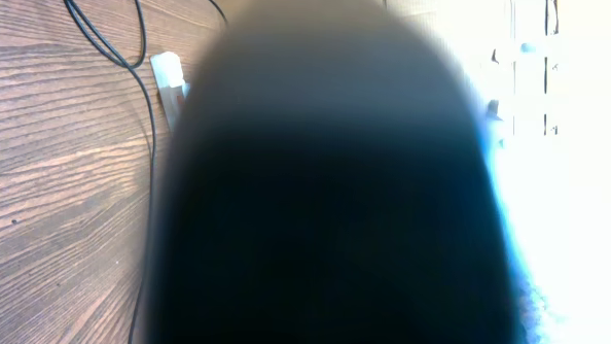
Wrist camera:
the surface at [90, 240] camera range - 375 mm
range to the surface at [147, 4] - 565 mm
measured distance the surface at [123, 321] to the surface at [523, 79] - 1022 mm
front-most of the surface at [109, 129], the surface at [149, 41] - the surface at [109, 129]
